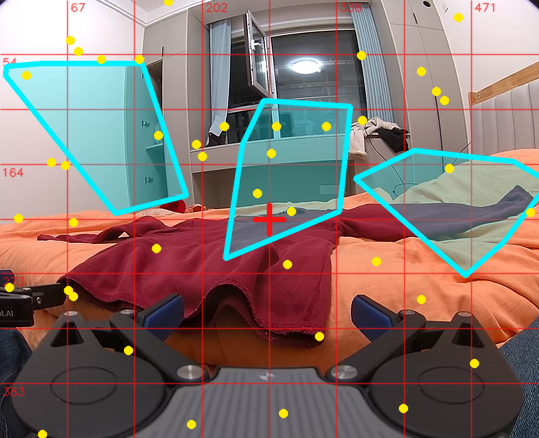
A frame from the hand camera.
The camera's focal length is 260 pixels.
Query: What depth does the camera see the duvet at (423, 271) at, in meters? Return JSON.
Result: {"value_m": 0.24}
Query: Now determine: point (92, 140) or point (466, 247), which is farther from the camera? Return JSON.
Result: {"value": "point (92, 140)"}
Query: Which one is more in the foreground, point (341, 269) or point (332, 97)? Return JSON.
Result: {"value": "point (341, 269)"}
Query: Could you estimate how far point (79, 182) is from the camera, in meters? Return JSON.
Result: {"value_m": 1.59}
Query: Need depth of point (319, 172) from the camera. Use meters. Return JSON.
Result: {"value_m": 2.46}
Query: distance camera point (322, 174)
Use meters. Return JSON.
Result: {"value_m": 2.46}
